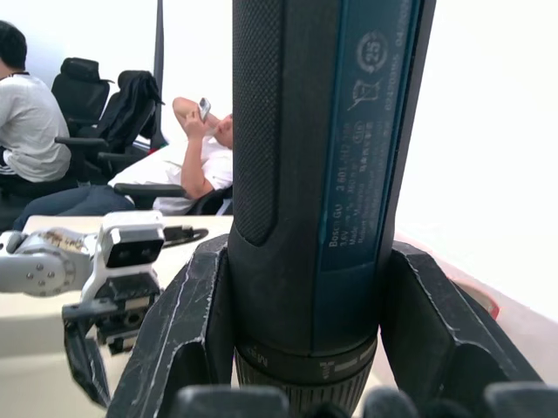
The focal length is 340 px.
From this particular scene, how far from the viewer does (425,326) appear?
63mm

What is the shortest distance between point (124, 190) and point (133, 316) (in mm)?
969

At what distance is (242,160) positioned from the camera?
6.5 centimetres

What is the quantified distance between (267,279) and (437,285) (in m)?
0.033

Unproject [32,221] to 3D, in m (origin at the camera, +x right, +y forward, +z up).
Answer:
(-0.419, 0.578, -0.026)

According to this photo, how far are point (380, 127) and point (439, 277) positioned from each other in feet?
0.106

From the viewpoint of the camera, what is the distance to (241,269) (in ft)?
0.236

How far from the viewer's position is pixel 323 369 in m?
0.074

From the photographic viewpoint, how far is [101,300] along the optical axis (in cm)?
28.2

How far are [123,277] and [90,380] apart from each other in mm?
81

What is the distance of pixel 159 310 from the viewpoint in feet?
0.206

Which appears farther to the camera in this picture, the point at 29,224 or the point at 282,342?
the point at 29,224

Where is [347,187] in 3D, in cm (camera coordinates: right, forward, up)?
(1.2, 6.0, 0.3)

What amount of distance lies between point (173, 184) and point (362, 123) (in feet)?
4.376

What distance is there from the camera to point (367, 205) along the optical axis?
63 millimetres

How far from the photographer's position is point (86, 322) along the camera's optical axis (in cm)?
27.1

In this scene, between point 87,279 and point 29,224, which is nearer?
point 87,279

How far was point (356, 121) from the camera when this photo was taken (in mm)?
57

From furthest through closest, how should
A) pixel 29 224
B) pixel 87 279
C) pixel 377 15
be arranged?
pixel 29 224
pixel 87 279
pixel 377 15

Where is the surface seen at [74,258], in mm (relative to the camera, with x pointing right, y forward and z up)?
(-182, 303, -46)

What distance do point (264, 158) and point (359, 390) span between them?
0.062m

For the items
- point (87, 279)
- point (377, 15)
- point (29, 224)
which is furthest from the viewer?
point (29, 224)
